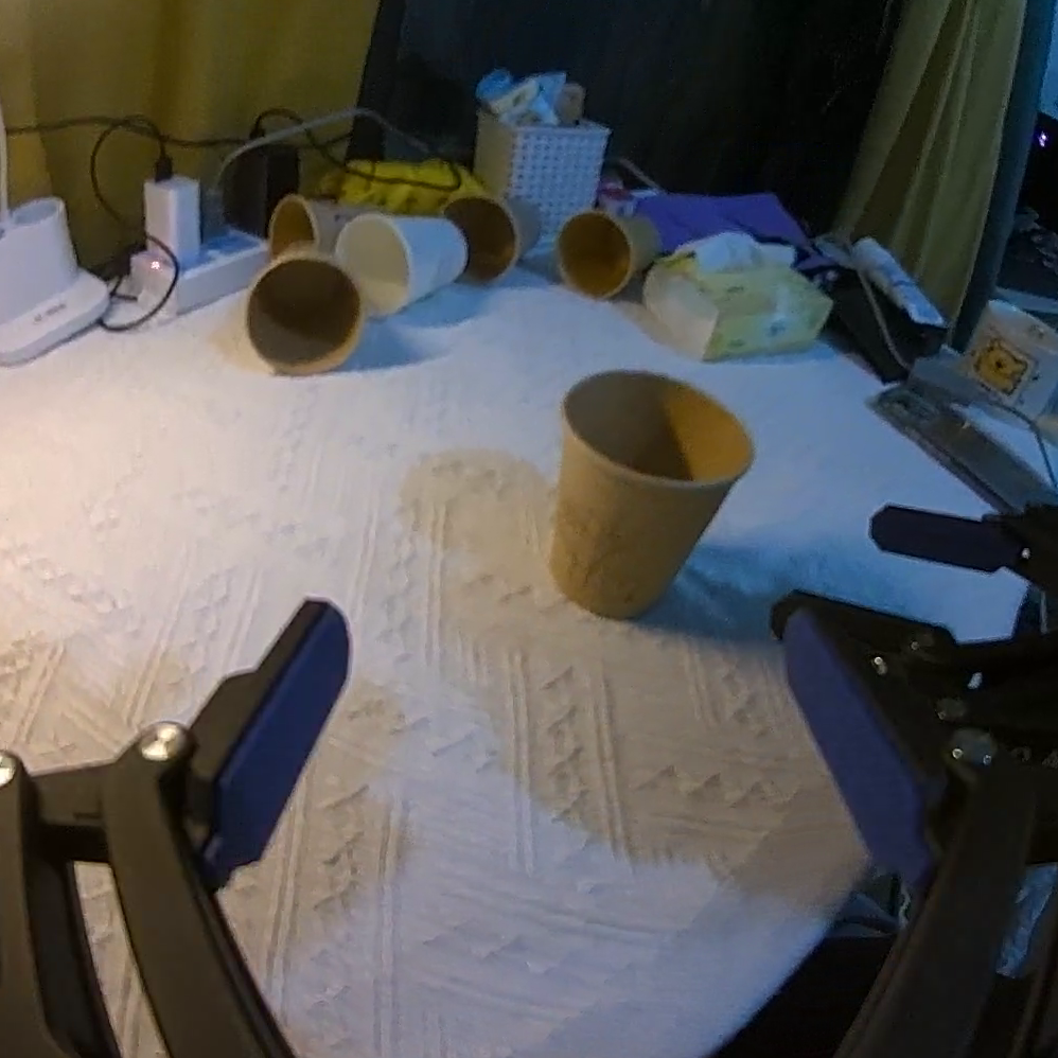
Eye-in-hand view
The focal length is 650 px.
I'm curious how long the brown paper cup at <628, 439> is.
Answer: 3.8 inches
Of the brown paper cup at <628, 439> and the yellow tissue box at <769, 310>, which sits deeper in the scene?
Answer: The yellow tissue box
